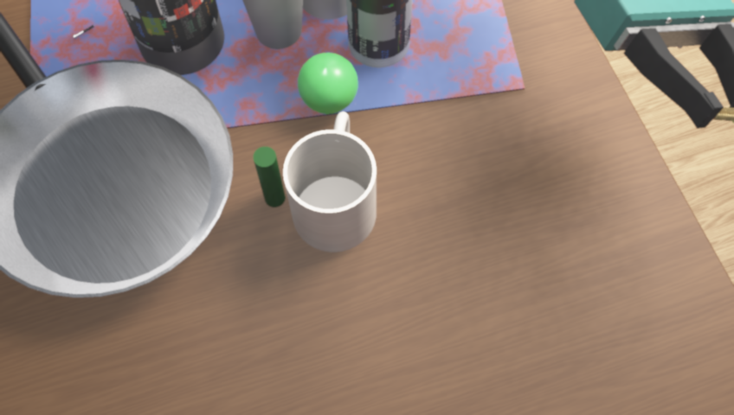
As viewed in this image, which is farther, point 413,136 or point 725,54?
point 413,136

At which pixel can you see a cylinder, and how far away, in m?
(269, 176), 0.754 m

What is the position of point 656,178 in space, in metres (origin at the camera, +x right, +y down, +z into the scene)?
(0.276, -0.028, 0.821)

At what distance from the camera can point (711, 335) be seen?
75.7 cm

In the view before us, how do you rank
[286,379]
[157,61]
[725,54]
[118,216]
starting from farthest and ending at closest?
1. [157,61]
2. [118,216]
3. [286,379]
4. [725,54]

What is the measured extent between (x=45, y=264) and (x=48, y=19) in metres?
0.278

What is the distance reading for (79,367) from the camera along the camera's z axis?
75.0 centimetres

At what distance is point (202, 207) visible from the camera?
80.6cm

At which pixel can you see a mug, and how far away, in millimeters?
[331,184], 817 millimeters

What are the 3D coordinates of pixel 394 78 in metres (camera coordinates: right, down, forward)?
(0.027, -0.130, 0.868)

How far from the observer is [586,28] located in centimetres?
89.4

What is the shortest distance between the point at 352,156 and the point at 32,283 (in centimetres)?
29.7

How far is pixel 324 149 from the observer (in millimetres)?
769

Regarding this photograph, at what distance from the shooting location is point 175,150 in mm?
832

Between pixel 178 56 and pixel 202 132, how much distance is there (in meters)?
0.082

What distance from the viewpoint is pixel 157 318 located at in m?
0.768

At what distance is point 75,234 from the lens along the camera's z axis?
0.796m

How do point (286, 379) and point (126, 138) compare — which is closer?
point (286, 379)

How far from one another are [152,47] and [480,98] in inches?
12.79

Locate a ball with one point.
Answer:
[327, 83]

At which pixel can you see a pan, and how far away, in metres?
[106,173], 0.822 metres
